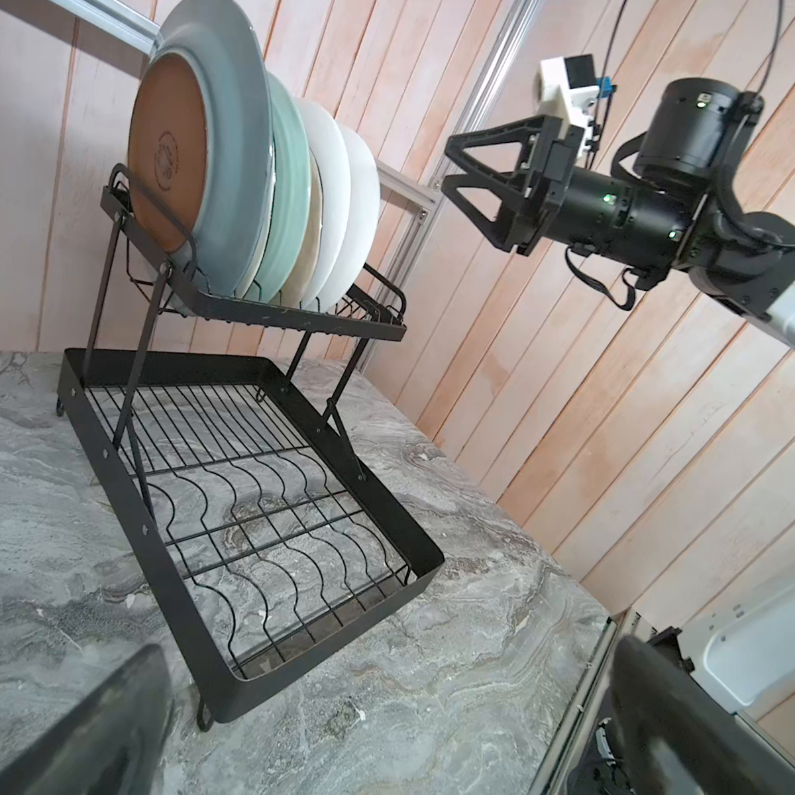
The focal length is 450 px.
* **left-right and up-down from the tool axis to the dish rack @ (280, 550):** 4.6 in left / 10.7 in down.
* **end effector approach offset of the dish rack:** 12.8 in.
